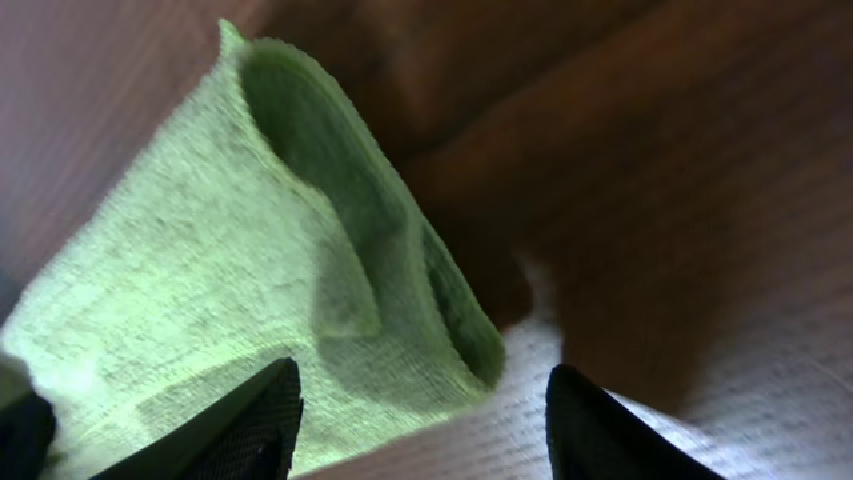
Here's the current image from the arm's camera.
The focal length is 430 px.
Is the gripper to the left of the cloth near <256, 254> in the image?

No.

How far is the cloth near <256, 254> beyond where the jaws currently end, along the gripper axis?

Approx. 3 cm.

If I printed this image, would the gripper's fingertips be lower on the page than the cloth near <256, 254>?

Yes.

